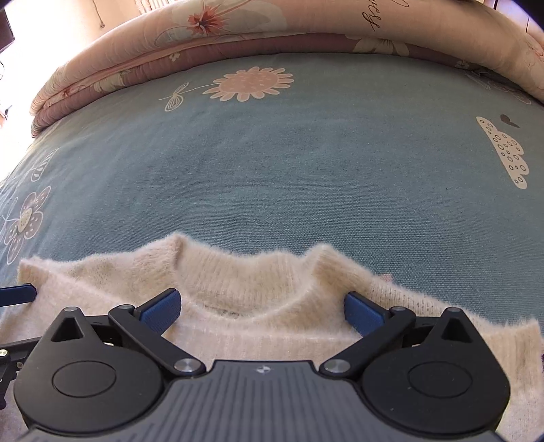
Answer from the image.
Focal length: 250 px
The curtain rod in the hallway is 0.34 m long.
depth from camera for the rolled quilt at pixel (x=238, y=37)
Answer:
16.5 inches
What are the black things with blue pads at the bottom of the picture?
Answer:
They are the fingers of robotic grippers.
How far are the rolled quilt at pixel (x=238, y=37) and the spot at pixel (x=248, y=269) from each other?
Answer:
20.1 inches
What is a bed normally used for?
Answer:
sleeping and resting
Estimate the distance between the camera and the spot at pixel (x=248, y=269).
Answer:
6.4 inches
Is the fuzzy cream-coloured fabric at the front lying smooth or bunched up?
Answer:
bunched up
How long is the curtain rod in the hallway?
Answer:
The curtain rod in the hallway is 0.34 m long.
